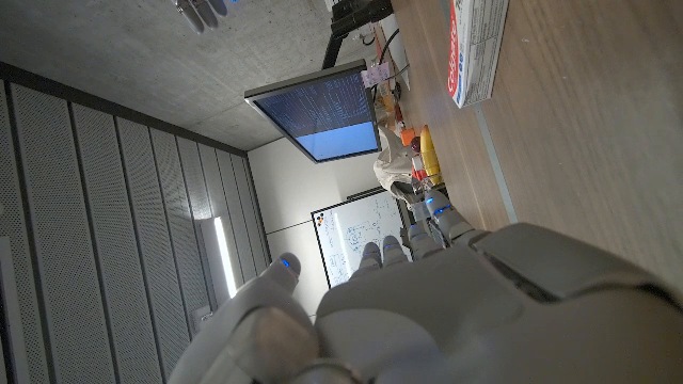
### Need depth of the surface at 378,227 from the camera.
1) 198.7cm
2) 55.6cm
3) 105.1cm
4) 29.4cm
1) 198.7cm

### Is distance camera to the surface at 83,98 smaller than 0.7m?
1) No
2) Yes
1) No

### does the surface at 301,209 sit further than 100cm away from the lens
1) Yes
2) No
1) Yes

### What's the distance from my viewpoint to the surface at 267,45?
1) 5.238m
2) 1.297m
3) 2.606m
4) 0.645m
2) 1.297m

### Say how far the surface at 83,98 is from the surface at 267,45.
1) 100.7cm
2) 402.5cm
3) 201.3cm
1) 100.7cm

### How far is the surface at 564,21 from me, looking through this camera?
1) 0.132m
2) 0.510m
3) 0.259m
1) 0.132m

